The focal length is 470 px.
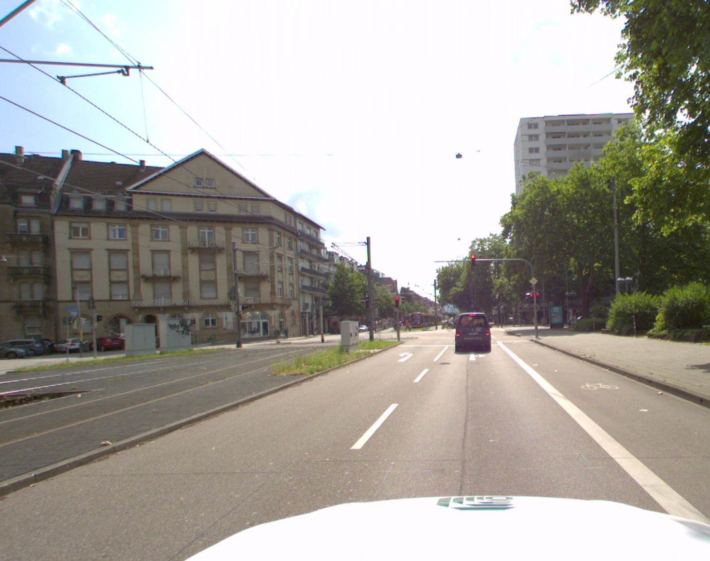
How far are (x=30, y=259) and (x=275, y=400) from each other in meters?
62.5

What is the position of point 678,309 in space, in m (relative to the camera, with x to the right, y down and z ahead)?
(14.15, 1.14, 17.84)

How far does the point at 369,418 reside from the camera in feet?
24.4

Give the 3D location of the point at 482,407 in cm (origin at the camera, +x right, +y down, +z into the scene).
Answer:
(223, 218, 772)

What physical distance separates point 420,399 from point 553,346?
14584mm

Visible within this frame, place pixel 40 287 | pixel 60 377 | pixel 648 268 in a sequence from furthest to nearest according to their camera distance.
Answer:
pixel 40 287
pixel 648 268
pixel 60 377

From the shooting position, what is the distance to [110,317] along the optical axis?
207 feet

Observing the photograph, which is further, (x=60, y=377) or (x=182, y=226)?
(x=182, y=226)

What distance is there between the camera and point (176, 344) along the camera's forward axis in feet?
103

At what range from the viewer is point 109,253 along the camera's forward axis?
210ft

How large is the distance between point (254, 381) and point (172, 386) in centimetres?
198

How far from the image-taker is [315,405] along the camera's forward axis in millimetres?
8865

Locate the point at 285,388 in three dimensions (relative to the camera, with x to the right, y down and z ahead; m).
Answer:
(-1.48, 2.49, 11.36)

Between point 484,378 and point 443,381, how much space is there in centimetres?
108

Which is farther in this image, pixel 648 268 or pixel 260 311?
pixel 260 311

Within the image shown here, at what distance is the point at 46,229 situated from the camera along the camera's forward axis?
63.1 metres

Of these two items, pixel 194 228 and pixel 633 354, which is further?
pixel 194 228

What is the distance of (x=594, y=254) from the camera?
44.0 metres

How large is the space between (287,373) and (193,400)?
13.6 ft

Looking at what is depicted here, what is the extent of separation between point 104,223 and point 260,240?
655 inches

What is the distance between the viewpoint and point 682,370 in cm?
959

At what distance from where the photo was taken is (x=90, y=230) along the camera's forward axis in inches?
2519

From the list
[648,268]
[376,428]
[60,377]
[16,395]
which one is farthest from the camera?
[648,268]
